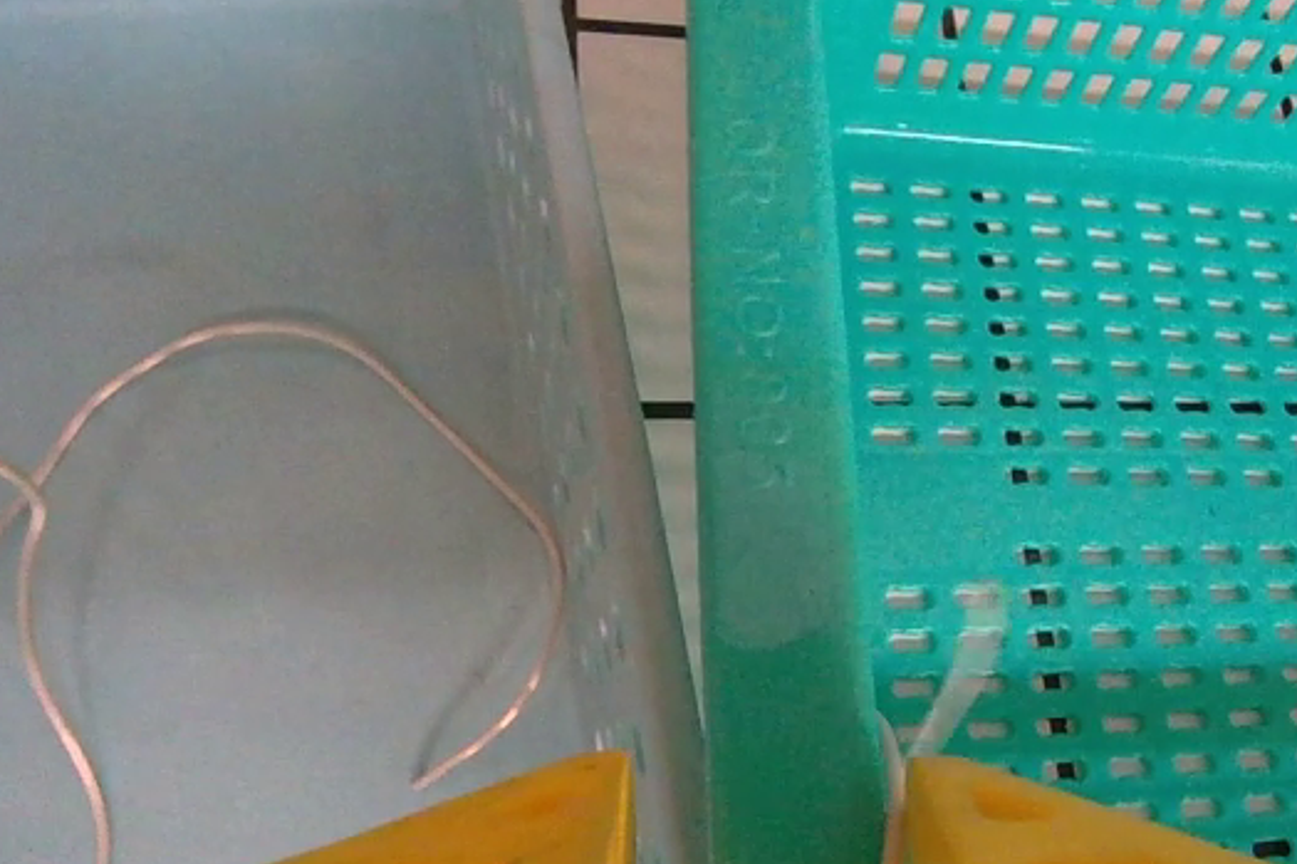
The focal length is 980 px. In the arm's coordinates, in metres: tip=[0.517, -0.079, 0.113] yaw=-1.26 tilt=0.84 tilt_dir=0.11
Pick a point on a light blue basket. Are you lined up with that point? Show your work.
Light blue basket: at (261, 169)
Spot straight below the gripper: (764, 802)
Offset right in the picture: about -0.088 m
Offset up in the picture: about 0.126 m
Picture right, in the arm's axes = (cos(yaw), sin(yaw)) = (cos(-1.26), sin(-1.26)) = (0.306, -0.952)
Picture up, in the arm's axes = (-sin(yaw), cos(yaw)) = (0.952, 0.306)
Move = offset right * picture right + offset up * picture up = -0.088 * (0.306, -0.952) + 0.126 * (0.952, 0.306) = (0.093, 0.122) m
New position = tip + move = (0.517, -0.079) + (0.093, 0.122) = (0.610, 0.043) m
Length of the move = sqrt(0.093^2 + 0.122^2) = 0.153 m
Lined up (within 0.02 m)? 0.153 >= 0.02, so no
